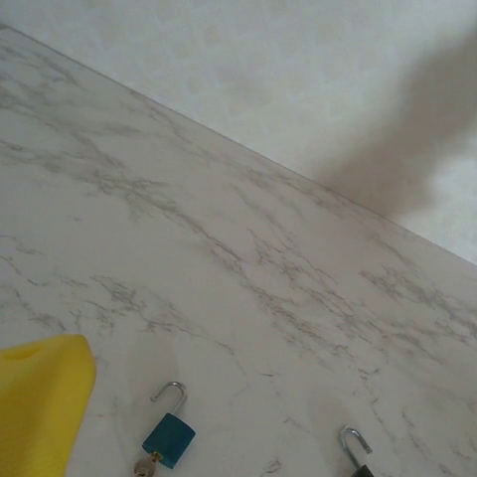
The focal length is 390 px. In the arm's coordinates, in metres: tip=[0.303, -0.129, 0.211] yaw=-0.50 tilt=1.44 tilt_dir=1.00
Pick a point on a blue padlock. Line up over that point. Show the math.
Blue padlock: at (169, 437)
Spot straight below the gripper: below the image
Error right in the image: about 0.014 m
Error up in the image: about 0.059 m
Image right, in the arm's axes = (cos(yaw), sin(yaw)) = (cos(-0.50), sin(-0.50)) = (0.878, -0.479)
Image up, in the arm's axes = (-sin(yaw), cos(yaw)) = (0.479, 0.878)
Move = error right * image right + error up * image up = 0.014 * (0.878, -0.479) + 0.059 * (0.479, 0.878) = (0.041, 0.045) m
Goal = tip + move = (0.303, -0.129) + (0.041, 0.045) = (0.344, -0.084) m
Length of the move = sqrt(0.041^2 + 0.045^2) = 0.061 m
Lined up before the move (within 0.02 m)? 0.061 >= 0.02, so no
